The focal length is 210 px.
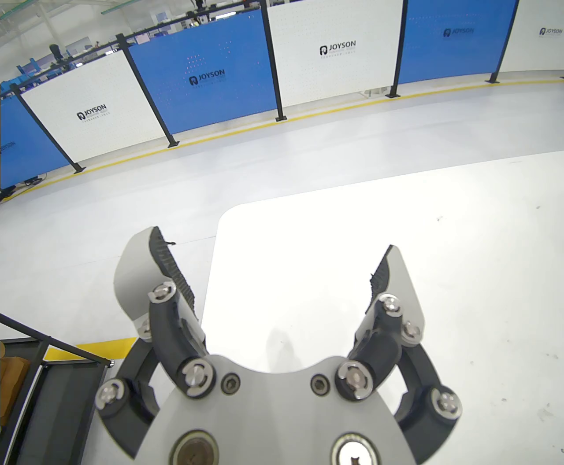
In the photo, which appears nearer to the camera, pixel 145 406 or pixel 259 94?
pixel 145 406

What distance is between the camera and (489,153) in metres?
1.466

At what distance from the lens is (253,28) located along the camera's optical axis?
76.66 inches

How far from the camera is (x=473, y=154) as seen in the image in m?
1.484

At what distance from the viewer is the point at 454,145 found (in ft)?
5.270

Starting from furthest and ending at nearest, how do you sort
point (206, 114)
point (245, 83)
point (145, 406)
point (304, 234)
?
point (206, 114) → point (245, 83) → point (304, 234) → point (145, 406)

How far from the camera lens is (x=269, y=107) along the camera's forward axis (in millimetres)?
2510

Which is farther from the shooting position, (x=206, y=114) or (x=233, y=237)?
(x=206, y=114)

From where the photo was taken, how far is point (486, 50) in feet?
6.675

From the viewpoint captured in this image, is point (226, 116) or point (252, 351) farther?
point (226, 116)

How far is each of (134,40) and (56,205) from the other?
6.674 feet

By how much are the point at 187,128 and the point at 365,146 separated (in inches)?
88.04

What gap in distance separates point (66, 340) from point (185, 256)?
79.6 cm

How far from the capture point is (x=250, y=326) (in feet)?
0.903

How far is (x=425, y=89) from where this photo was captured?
242.2cm

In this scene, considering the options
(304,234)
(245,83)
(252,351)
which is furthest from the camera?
(245,83)

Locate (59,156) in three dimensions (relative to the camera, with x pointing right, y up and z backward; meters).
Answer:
(-3.032, 1.154, -2.759)

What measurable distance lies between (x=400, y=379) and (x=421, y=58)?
3.226m

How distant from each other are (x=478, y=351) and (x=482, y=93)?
3.417m

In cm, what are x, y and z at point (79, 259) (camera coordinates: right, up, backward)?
(-150.8, -16.9, -155.9)

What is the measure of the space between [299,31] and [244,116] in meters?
1.035

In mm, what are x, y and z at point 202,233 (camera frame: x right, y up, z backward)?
(-514, 33, -1513)

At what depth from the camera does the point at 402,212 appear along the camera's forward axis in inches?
14.26
